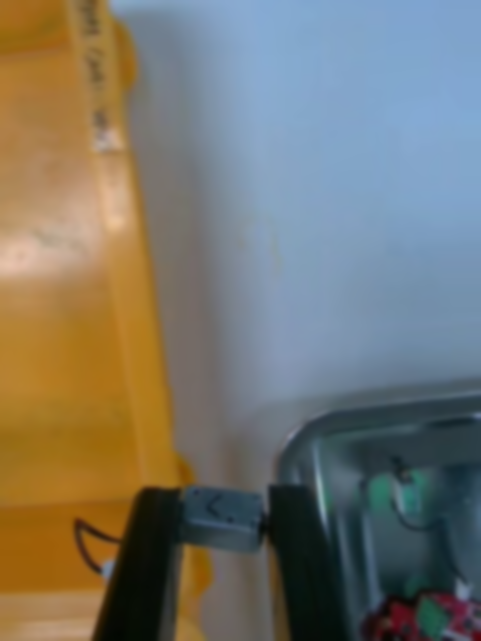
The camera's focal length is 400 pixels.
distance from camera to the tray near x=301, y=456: 21.8 cm.
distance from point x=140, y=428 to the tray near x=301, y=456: 9.1 cm.
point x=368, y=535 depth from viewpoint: 25.8 cm.
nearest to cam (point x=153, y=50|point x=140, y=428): Point x=140, y=428.
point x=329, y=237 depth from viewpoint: 22.5 cm.
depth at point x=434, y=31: 20.4 cm.
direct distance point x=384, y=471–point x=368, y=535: 4.6 cm.
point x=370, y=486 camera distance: 25.2 cm.
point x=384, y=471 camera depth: 25.0 cm.
